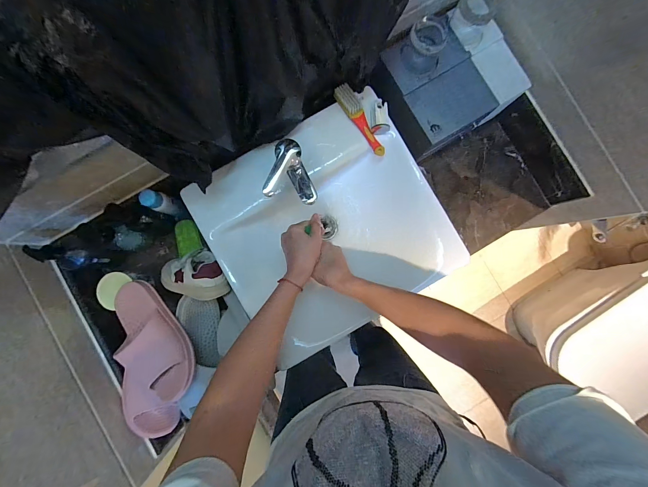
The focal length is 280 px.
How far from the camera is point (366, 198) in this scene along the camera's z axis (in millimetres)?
631

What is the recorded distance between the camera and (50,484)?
393 mm

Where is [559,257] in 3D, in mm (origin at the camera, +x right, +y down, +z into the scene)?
(1099, 66, 1315)

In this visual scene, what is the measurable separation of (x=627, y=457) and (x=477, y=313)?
1219 mm

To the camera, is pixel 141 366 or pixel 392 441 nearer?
pixel 392 441

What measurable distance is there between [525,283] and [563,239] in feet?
0.925

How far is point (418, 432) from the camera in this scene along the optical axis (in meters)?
0.248

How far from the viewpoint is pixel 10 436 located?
0.376m

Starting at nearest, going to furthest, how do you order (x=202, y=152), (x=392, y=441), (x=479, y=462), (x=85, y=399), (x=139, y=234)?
(x=479, y=462) < (x=392, y=441) < (x=202, y=152) < (x=85, y=399) < (x=139, y=234)

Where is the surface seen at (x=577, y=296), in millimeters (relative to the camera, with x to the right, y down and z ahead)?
(1081, 226, 1201)

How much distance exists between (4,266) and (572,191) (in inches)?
43.93

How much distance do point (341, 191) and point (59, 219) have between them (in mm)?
547

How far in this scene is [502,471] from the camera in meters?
0.209

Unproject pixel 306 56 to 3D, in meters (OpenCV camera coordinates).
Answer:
(-0.026, -0.265, 0.402)

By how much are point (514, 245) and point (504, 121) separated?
820 millimetres

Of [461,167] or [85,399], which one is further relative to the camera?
[461,167]

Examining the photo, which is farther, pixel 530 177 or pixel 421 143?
pixel 530 177

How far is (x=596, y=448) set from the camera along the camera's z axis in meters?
0.204

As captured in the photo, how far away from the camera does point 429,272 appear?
57.0cm

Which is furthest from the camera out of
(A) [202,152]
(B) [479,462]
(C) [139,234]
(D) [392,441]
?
(C) [139,234]

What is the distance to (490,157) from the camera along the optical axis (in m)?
0.700

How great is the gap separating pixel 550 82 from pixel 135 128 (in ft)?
2.428

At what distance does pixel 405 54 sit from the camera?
562 mm
